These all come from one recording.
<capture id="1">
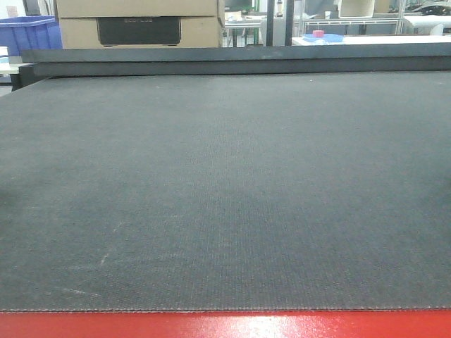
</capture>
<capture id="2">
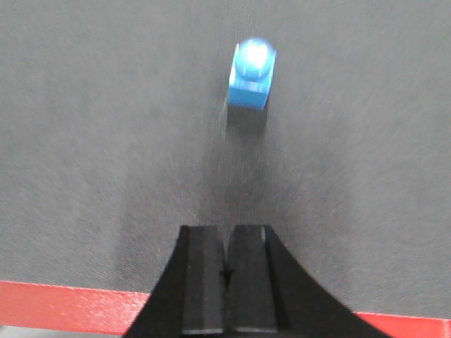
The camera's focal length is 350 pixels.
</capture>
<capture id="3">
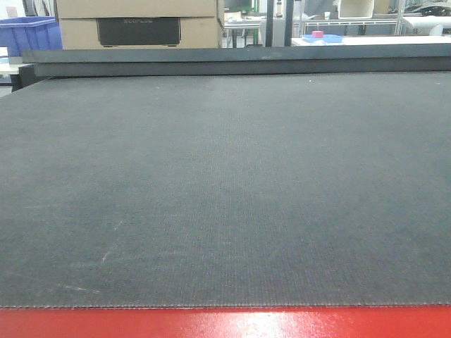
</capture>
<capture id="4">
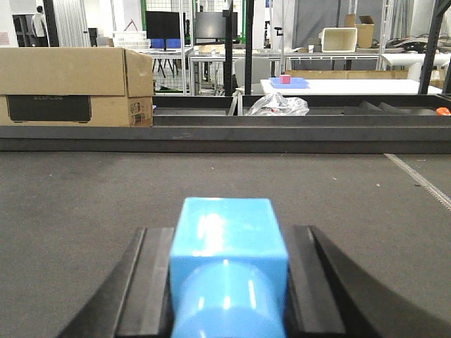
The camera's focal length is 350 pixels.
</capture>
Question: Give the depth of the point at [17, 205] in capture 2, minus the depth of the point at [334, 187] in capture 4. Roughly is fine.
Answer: -20 inches

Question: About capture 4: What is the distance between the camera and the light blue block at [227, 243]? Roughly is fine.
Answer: 4 inches

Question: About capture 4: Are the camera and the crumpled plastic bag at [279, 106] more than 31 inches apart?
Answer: yes

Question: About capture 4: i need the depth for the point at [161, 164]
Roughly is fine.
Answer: 37 inches

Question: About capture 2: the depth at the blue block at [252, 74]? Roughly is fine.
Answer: 10 inches

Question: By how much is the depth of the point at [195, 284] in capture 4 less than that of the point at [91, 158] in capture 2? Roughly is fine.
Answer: 8 inches

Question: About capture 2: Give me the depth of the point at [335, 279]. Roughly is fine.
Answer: 10 inches

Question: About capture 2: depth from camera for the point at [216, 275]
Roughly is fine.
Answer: 4 inches

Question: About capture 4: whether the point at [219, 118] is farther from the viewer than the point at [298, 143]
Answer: yes

